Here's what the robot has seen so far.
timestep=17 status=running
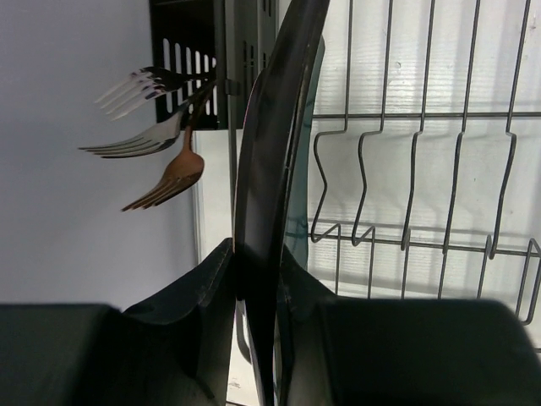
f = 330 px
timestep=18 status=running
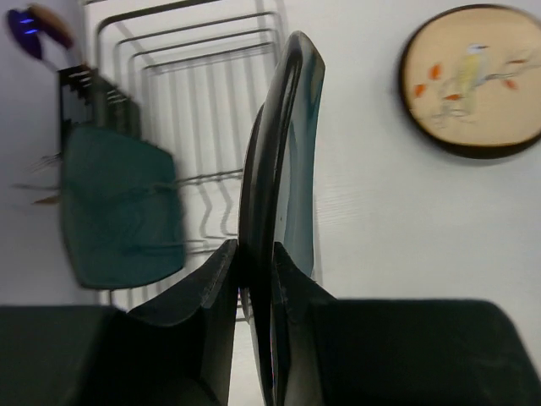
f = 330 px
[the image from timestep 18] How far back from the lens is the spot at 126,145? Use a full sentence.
In camera coordinates, the spot at 126,145 has a depth of 0.382 meters.
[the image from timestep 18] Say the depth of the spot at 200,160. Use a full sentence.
Relative to the camera, the spot at 200,160 sits at a depth of 0.511 meters.
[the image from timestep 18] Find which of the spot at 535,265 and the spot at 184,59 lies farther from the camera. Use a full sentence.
Comparing how far the spot at 535,265 and the spot at 184,59 are from the camera, the farther is the spot at 184,59.
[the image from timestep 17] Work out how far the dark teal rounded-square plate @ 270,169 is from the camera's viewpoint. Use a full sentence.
The dark teal rounded-square plate @ 270,169 sits 0.103 meters from the camera.
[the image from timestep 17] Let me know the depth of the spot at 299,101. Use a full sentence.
The spot at 299,101 is at a depth of 0.098 meters.
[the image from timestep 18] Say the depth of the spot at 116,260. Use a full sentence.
The spot at 116,260 appears at a camera distance of 0.351 meters.
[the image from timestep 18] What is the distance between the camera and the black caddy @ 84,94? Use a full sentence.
Relative to the camera, the black caddy @ 84,94 sits at a depth of 0.425 meters.
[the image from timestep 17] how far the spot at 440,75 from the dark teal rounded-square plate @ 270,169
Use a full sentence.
A string stretched from the spot at 440,75 to the dark teal rounded-square plate @ 270,169 would measure 0.240 meters.
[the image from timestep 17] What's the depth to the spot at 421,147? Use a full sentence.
The spot at 421,147 has a depth from the camera of 0.287 meters.
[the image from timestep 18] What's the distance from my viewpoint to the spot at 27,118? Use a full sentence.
The z-distance from the camera to the spot at 27,118 is 0.449 meters.
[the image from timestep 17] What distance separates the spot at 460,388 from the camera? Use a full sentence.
The scene depth at the spot at 460,388 is 0.028 meters.
